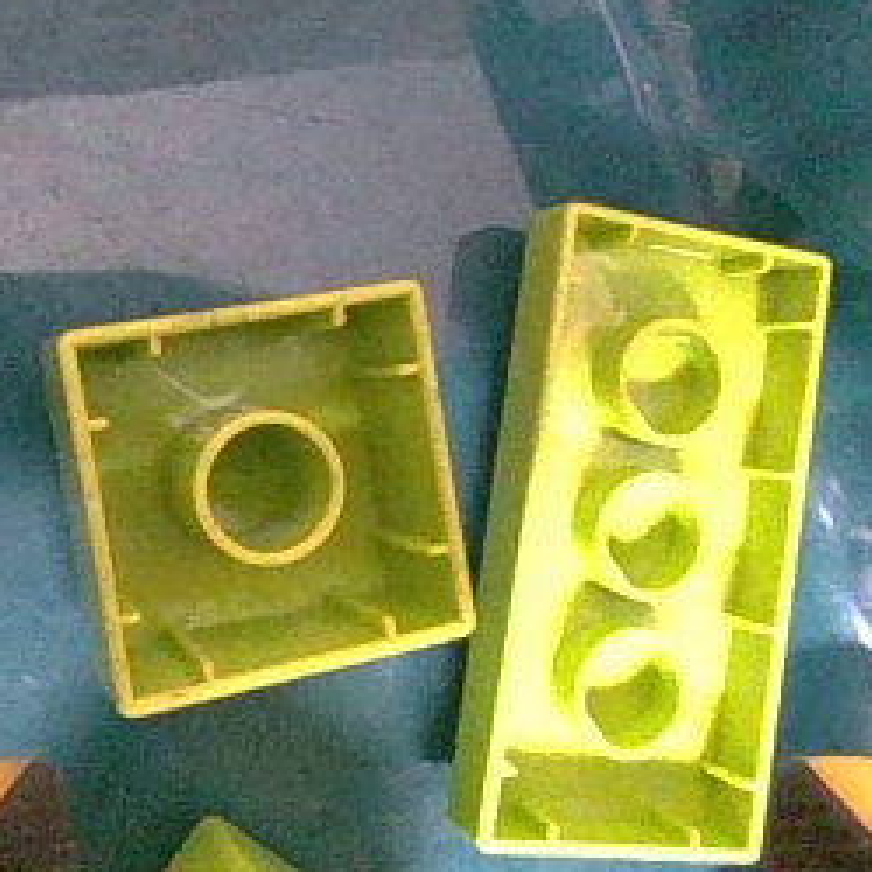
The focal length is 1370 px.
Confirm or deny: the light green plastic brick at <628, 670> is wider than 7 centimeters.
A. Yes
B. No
B.
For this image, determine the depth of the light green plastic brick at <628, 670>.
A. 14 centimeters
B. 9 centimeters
A.
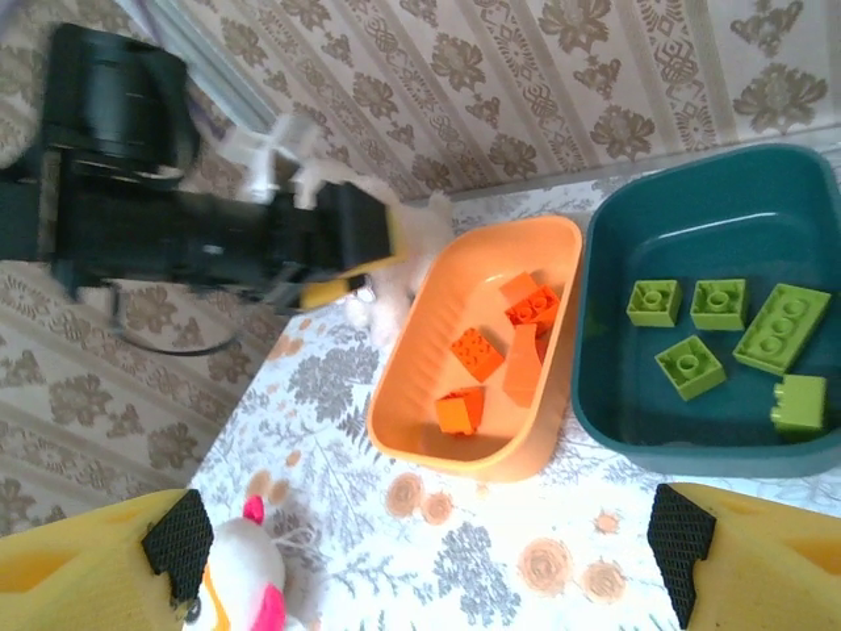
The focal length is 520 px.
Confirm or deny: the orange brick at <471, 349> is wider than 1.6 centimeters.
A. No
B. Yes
B.
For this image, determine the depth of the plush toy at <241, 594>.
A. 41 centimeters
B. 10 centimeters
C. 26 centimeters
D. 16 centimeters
A.
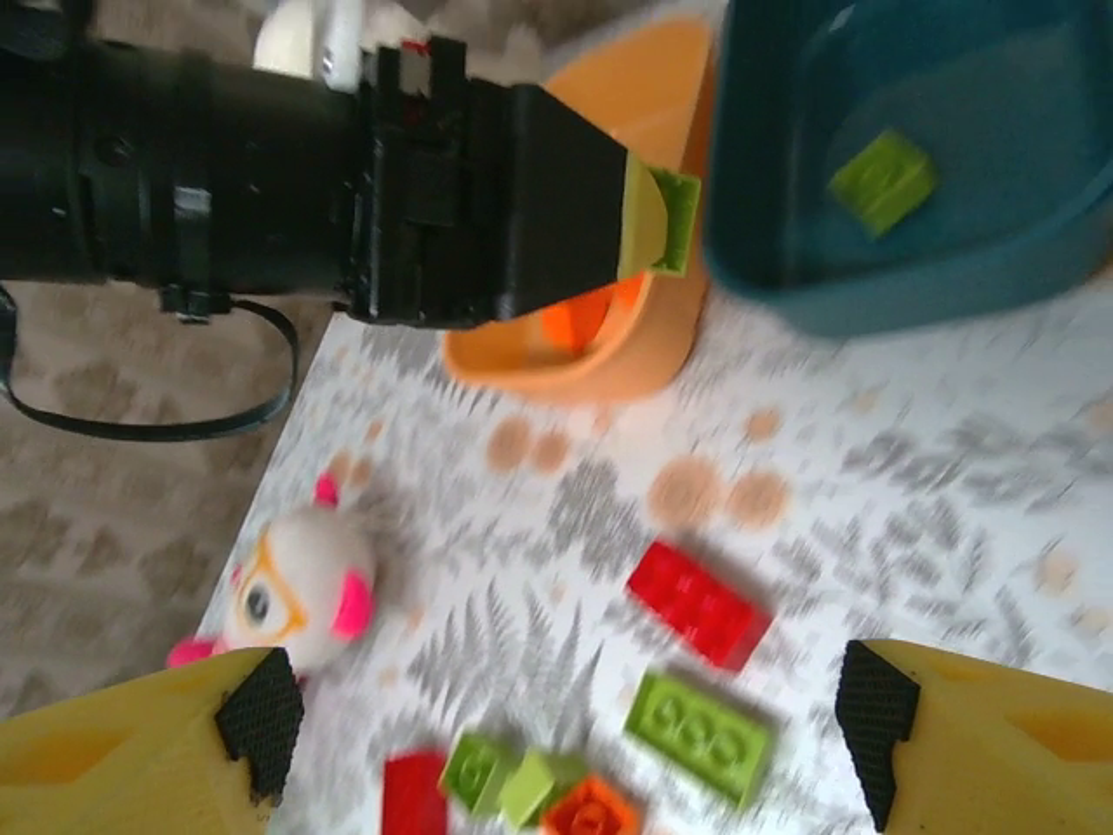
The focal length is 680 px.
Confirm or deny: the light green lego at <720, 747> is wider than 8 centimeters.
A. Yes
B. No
B.
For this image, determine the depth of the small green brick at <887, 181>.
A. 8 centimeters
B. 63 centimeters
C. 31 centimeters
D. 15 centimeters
C.
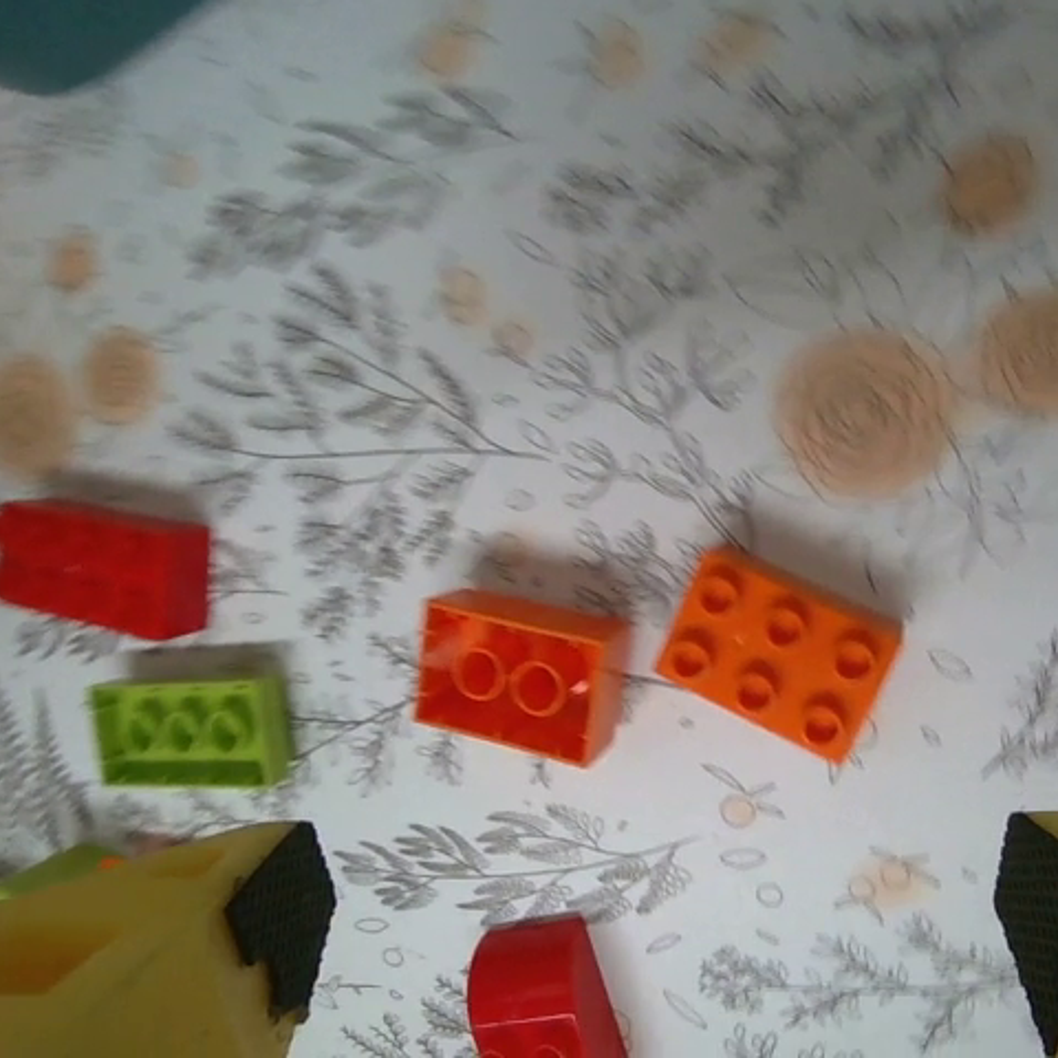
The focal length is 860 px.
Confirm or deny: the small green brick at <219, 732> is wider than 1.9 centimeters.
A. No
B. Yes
B.
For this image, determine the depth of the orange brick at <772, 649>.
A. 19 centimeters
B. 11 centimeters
A.
